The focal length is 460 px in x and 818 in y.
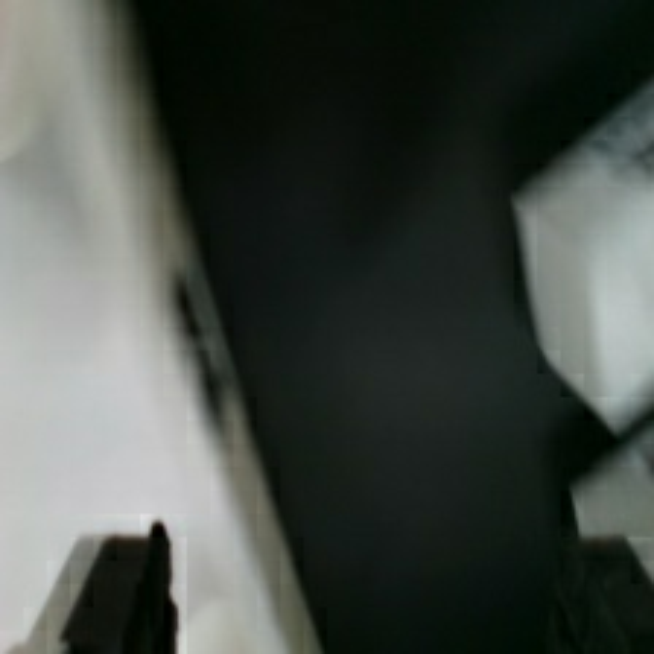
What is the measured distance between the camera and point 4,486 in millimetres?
124

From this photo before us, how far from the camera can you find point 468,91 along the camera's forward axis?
0.127 m

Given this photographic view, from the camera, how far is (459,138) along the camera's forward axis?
12.9 cm
